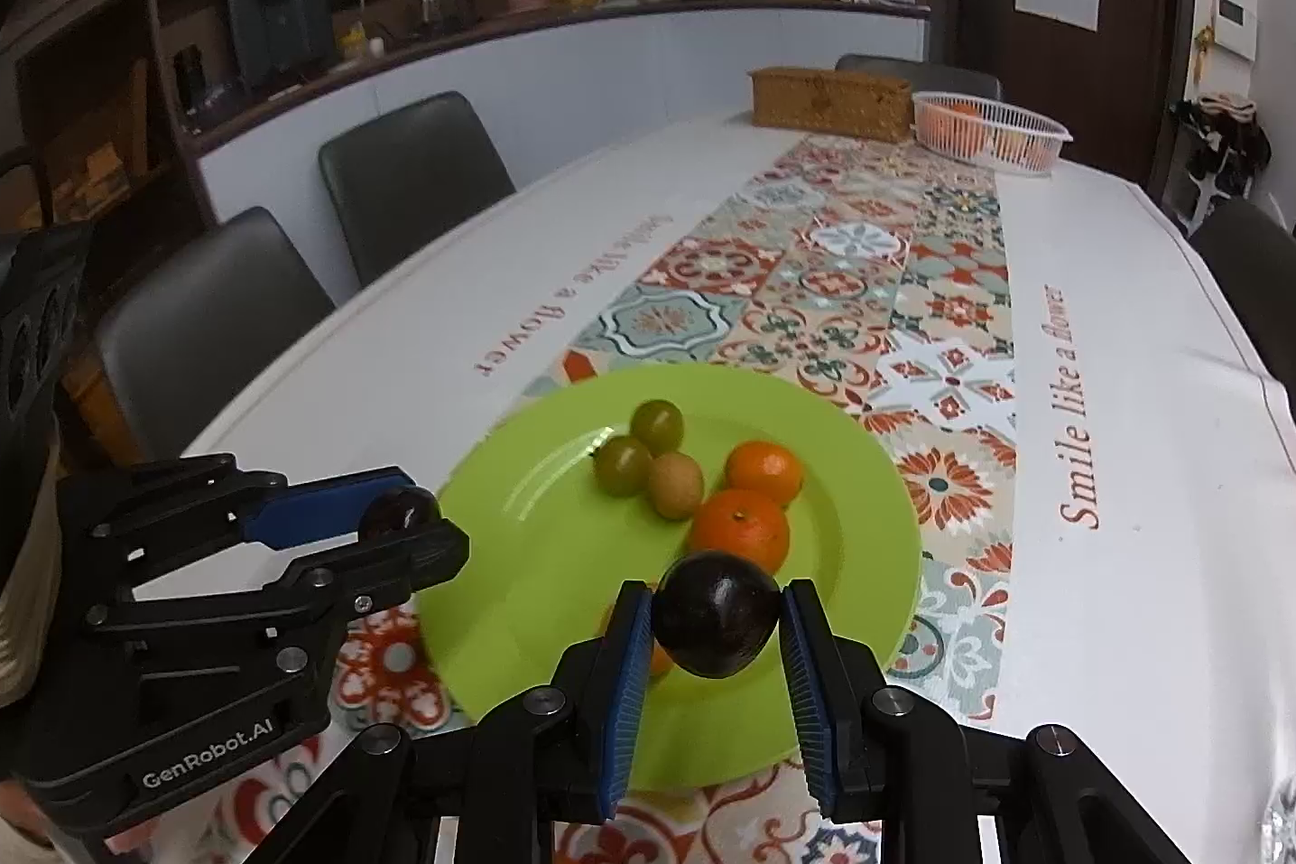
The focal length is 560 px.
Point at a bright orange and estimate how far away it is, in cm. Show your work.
Pixel: (741, 523)
Opposite edges: (696, 513), (789, 540)
Size in the image = √((789 − 696)² + (540 − 513)²) = 97 px
True size ≈ 3.8 cm
Distance = focal length × true size ÷ size in the image = 560 × 3.8 ÷ 97 = 21.9 cm
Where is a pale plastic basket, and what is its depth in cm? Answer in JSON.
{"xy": [976, 131], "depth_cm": 64.6}
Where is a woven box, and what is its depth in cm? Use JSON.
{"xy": [791, 98], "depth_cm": 76.3}
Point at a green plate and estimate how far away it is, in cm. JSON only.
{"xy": [555, 547], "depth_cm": 24.4}
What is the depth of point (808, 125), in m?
0.782
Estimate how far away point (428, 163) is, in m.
0.863
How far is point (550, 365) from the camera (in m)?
0.354
